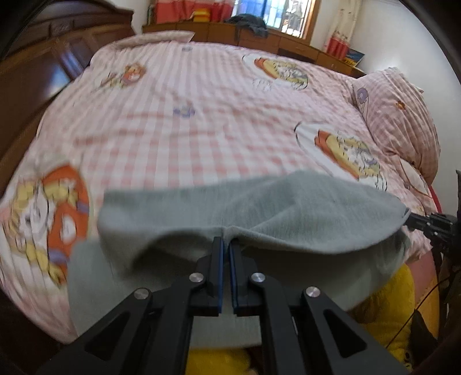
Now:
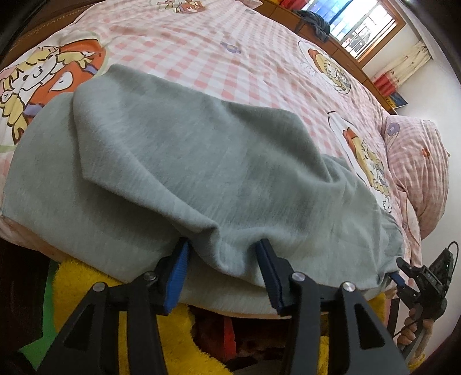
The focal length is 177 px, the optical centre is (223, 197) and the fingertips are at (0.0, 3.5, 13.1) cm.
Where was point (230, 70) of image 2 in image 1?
[191, 148]
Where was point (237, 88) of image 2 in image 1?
[204, 169]
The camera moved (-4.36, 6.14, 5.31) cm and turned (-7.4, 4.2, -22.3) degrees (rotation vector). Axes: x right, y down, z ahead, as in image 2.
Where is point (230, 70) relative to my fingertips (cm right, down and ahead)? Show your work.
Same point in image 1: (191, 148)
Lens distortion: too large to triangulate
Estimated depth ~ 23.3 cm
Right of the camera ~ 1.1 cm
Down from the camera ~ -20.5 cm
From the fingertips = (right, down, depth) - fingertips = (1.1, -20.5, 23.3) - (0.0, 3.5, 13.1) = (1.1, -24.0, 10.2) cm
Between the fingers? no
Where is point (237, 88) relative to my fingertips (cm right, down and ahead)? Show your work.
Same point in image 1: (204, 169)
Lens distortion: too large to triangulate
Estimated depth ~ 21.1 cm
Right of the camera ~ 1.9 cm
Down from the camera ~ -15.0 cm
From the fingertips = (right, down, depth) - fingertips = (1.9, -15.0, 21.1) - (0.0, 3.5, 13.1) = (1.9, -18.5, 8.0) cm
Between the fingers? no
